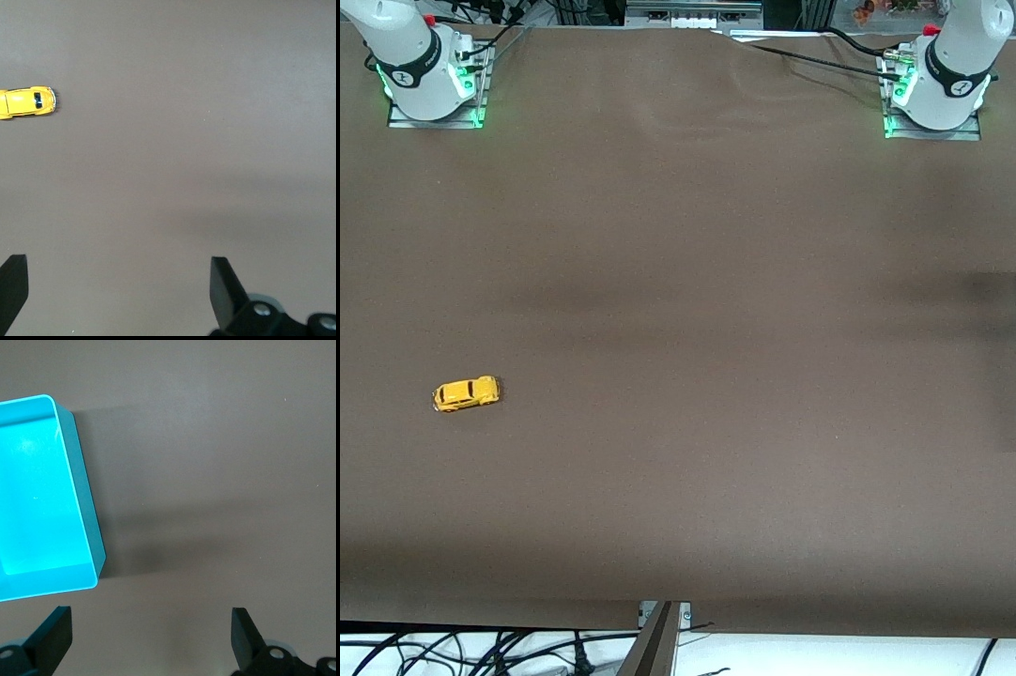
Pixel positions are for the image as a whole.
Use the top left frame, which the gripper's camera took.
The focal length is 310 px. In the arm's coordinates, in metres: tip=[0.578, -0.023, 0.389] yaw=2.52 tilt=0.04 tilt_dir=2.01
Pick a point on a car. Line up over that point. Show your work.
Car: pixel (21, 103)
Spot straight below the gripper: (126, 155)
Error right in the image ~ -0.162 m
Error up in the image ~ 0.089 m
Image right, in the arm's axes = (cos(yaw), sin(yaw)) = (cos(2.52), sin(2.52)) = (-0.813, 0.582)
Image up, in the arm's axes = (-sin(yaw), cos(yaw)) = (-0.582, -0.813)
Move = error right * image right + error up * image up = -0.162 * (-0.813, 0.582) + 0.089 * (-0.582, -0.813) = (0.080, -0.167) m
Target = tip + move = (0.578, -0.023) + (0.080, -0.167) = (0.658, -0.190) m
Length of the move = sqrt(0.080**2 + (-0.167)**2) = 0.185 m
Lined up already (within 0.02 m)? 0.185 >= 0.02, so no
